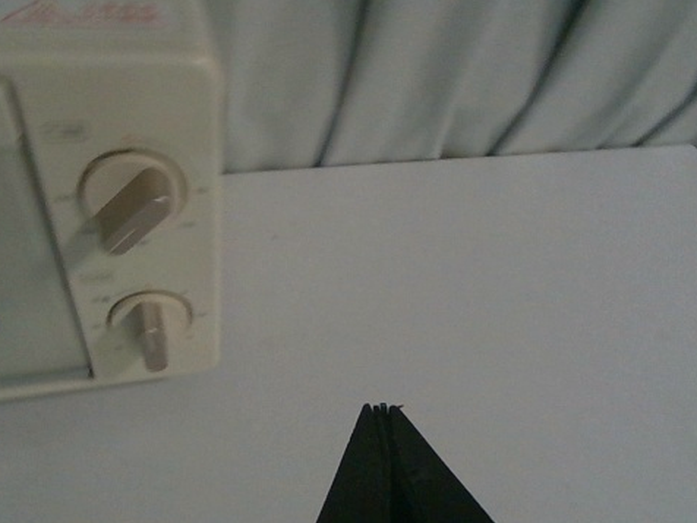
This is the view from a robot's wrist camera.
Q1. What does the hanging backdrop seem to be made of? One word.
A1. Fabric

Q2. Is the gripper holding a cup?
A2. No, the gripper isn't holding a cup.

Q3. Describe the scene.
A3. A pale appliance with two dials on its front sits at the left on a plain, light-coloured surface. Light grey curtain-like fabric hangs in folds along the back. The dark, pointed tip of a gripper reaches in from the bottom edge.

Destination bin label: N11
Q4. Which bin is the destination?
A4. The destination bin is N11.

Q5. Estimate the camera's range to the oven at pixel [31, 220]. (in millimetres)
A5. Approximately 204mm.

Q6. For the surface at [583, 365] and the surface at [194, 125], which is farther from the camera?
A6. The surface at [583, 365].

